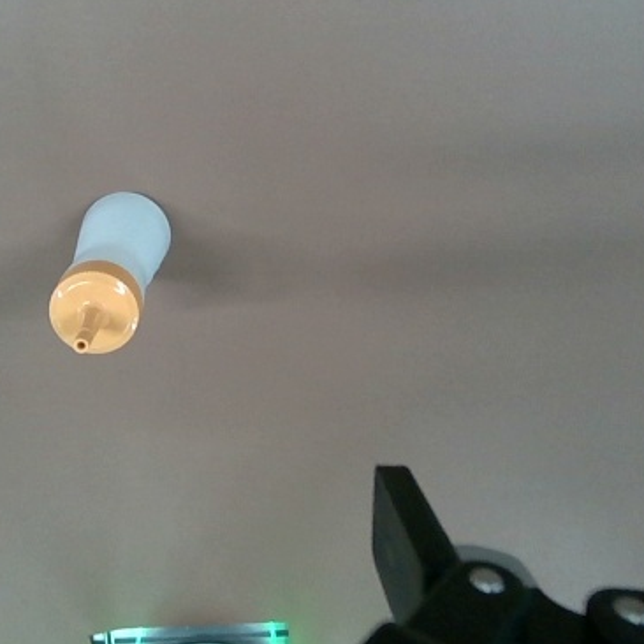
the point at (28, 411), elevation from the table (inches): 0
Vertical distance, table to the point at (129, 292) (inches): 6
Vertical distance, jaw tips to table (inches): 15
